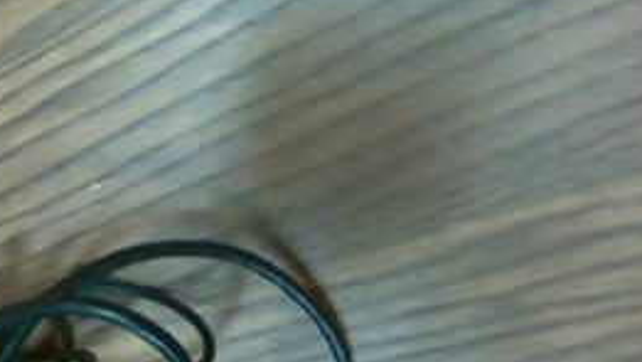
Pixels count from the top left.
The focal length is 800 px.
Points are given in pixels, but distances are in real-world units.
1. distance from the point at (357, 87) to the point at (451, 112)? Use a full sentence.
distance from the point at (357, 87) to the point at (451, 112) is roughly 1.1 inches
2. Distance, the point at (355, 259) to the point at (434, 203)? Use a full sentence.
The distance from the point at (355, 259) to the point at (434, 203) is 1.1 inches.
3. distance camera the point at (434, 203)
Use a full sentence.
The point at (434, 203) appears at a camera distance of 9.6 inches.
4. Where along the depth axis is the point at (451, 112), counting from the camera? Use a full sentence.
The camera is separated from the point at (451, 112) by 9.4 inches.
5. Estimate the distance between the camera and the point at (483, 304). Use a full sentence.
Along the camera's viewing axis, the point at (483, 304) is 9.8 inches out.
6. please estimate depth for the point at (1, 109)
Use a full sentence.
The point at (1, 109) has a depth from the camera of 9.5 inches.
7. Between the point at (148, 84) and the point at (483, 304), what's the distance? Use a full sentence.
A straight line from the point at (148, 84) to the point at (483, 304) would be 4.7 inches long.
